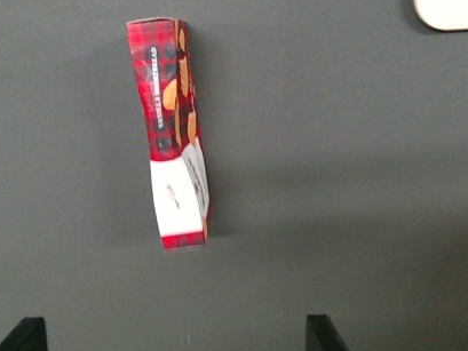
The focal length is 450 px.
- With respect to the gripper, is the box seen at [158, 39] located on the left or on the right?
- Left
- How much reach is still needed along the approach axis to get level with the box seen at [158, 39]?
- Approximately 9.5 in
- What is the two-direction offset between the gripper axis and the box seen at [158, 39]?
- Left by 1.1 in and up by 5.2 in
